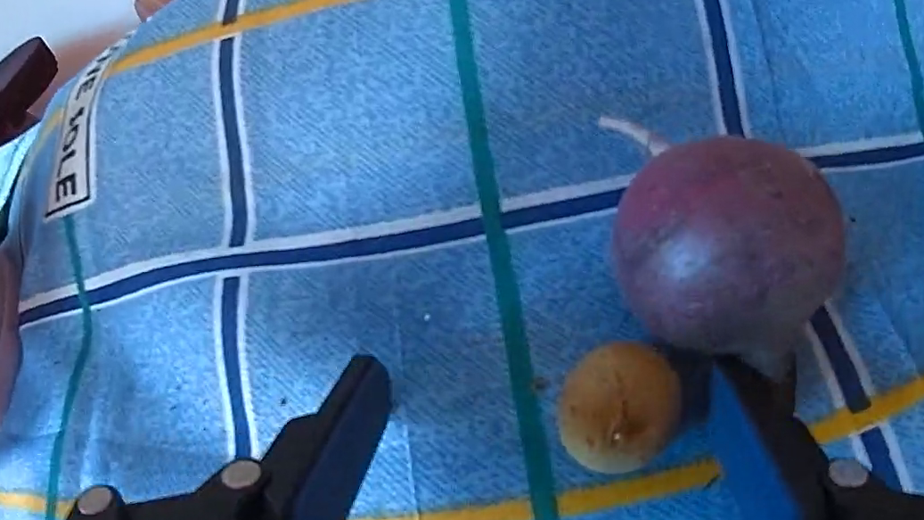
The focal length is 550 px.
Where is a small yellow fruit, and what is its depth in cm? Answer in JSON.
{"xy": [618, 407], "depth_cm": 10.1}
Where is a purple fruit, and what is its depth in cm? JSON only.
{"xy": [728, 244], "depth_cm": 9.6}
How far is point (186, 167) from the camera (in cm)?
15.0
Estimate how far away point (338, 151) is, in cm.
15.4
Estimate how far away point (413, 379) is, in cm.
12.7
